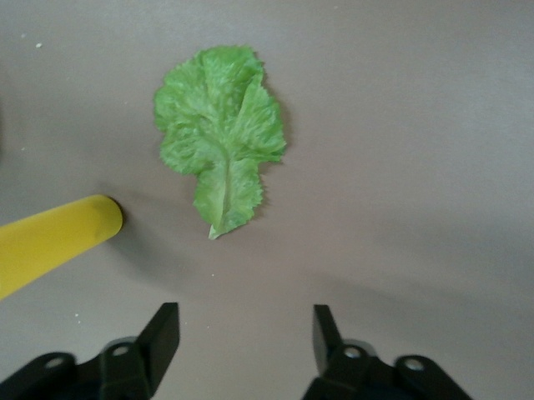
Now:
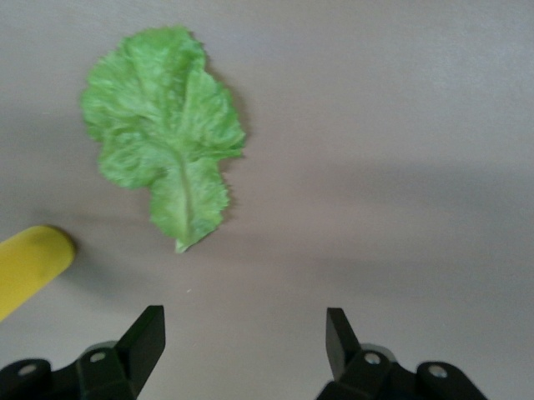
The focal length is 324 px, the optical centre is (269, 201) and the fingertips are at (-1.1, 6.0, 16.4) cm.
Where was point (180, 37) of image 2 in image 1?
[246, 55]
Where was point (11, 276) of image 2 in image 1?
[75, 229]
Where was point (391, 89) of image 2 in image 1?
[422, 123]
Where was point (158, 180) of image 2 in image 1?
[206, 171]
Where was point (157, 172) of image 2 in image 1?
[206, 164]
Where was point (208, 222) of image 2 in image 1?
[241, 215]
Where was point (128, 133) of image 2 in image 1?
[188, 128]
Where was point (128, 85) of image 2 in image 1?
[196, 89]
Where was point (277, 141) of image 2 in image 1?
[313, 154]
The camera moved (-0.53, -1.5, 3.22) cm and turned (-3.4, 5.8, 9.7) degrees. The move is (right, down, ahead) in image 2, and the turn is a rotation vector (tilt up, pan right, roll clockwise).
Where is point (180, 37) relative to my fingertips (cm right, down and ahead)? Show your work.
Match in image 1: (246, 55)
Lens distortion: small
Without the rotation = (246, 55) rotated by (3.4, -5.8, -9.7) degrees = (184, 38)
Parallax in x = 184 - 180 = 4 px, too small to triangulate
Estimated depth: about 22.5 cm
Right of the camera: about -6.2 cm
Down from the camera: about -11.6 cm
From the fingertips = (right, down, depth) - fingertips = (-6.2, -11.6, 22.5) - (-1.1, 6.0, 16.4) = (-5.1, -17.6, 6.1) cm
Would closing now pinch that exact spot? no
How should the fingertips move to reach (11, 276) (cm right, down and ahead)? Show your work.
Match in image 1: (75, 229)
Lens distortion: small
Without the rotation = (75, 229) rotated by (3.4, -5.8, -9.7) degrees = (36, 248)
Parallax in y = 248 - 276 = -28 px
Pixels from centre = 248 - 201 = 47 px
Depth = (focal length * move down - pixels from centre * move ahead) / parallax = (324 * (-1.5) - 47 * 3.22) / (-28) = (-486 - 151.34) / (-28) = -637.34 / (-28) = 22.8 cm
Right of the camera: about -18.4 cm
Down from the camera: about 5.3 cm
From the fingertips = (right, down, depth) - fingertips = (-18.4, 5.3, 22.8) - (-1.1, 6.0, 16.4) = (-17.3, -0.7, 6.4) cm
Would closing now pinch that exact spot? no
